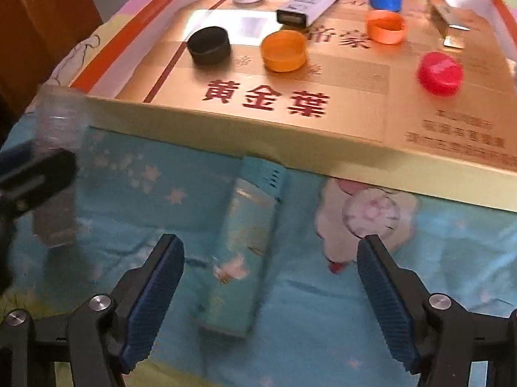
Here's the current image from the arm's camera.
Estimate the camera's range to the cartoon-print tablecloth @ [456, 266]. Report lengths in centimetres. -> approximately 11.8 centimetres
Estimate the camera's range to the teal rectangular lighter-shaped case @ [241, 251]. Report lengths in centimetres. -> approximately 12.4 centimetres
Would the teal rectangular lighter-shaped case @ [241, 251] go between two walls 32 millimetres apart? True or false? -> true
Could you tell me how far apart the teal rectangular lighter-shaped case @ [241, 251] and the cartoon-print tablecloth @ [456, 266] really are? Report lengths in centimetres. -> approximately 9.7 centimetres
